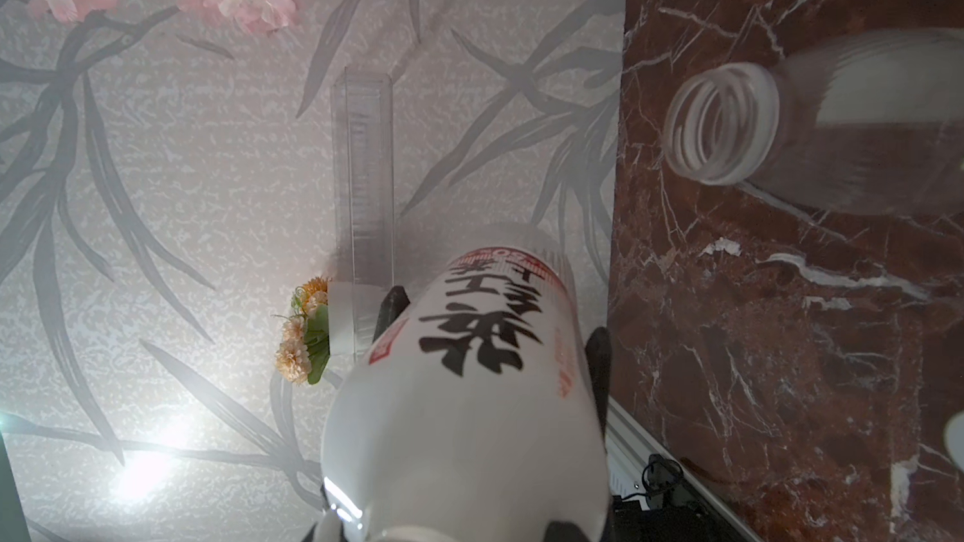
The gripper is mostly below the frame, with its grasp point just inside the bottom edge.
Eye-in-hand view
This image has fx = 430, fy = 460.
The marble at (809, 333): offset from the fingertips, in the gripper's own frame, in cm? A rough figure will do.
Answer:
28 centimetres to the right, 9 centimetres down and 23 centimetres forward
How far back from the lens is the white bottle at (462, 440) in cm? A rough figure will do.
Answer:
9 centimetres
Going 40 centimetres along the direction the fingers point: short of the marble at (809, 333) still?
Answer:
Nope
